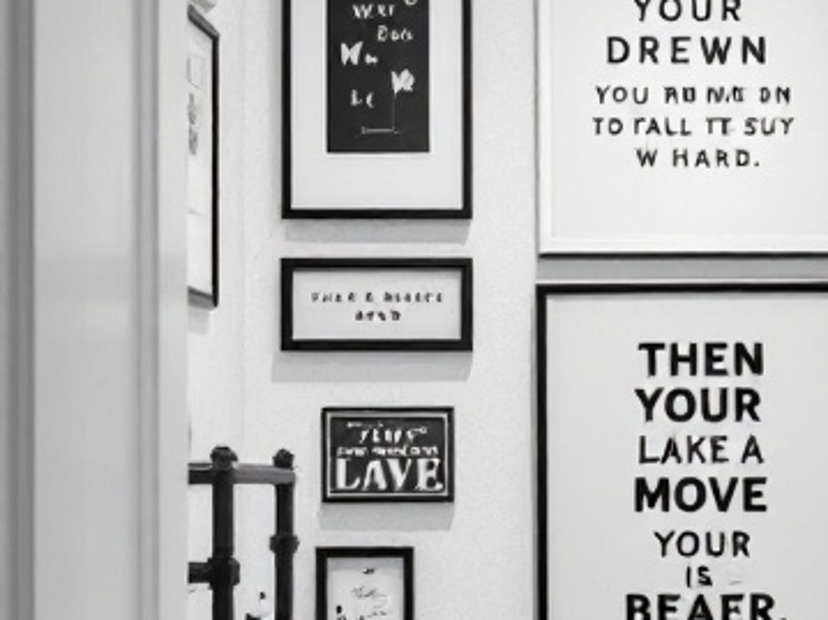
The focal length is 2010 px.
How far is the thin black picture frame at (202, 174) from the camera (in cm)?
238.7
